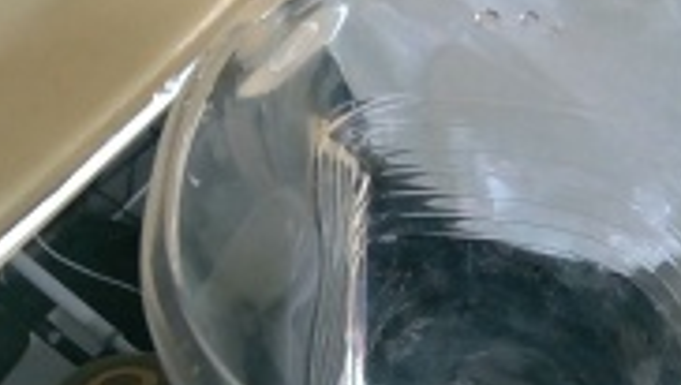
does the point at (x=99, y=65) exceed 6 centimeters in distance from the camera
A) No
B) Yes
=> B
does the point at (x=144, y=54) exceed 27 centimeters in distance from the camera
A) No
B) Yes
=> A
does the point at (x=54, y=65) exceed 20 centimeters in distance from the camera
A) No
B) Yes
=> A
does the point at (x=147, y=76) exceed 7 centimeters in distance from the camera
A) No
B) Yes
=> B
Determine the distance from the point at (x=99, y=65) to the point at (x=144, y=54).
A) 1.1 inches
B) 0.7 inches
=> B
